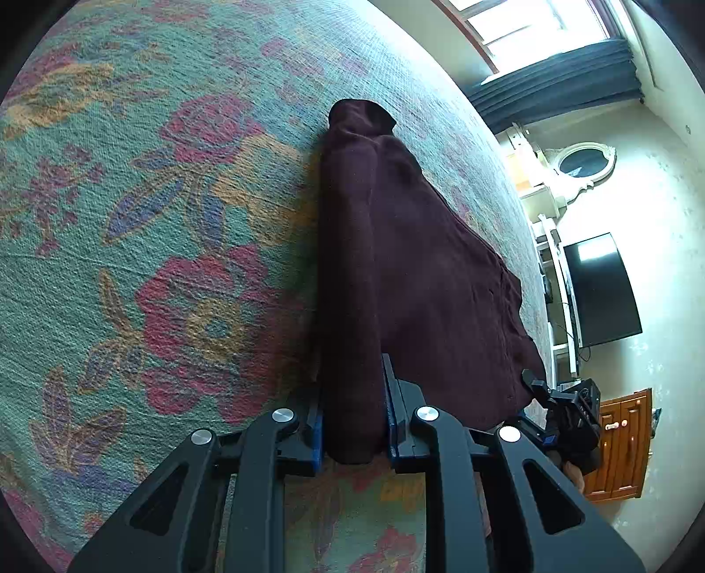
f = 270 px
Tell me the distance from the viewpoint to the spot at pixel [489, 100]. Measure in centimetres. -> 198.5 cm
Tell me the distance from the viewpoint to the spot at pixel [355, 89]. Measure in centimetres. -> 24.6 cm
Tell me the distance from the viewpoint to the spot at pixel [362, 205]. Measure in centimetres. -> 13.1 cm
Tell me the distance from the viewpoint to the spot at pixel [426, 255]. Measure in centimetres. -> 19.3 cm
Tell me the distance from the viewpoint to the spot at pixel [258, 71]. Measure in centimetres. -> 15.3 cm
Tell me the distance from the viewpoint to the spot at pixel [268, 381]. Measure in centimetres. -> 11.3 cm
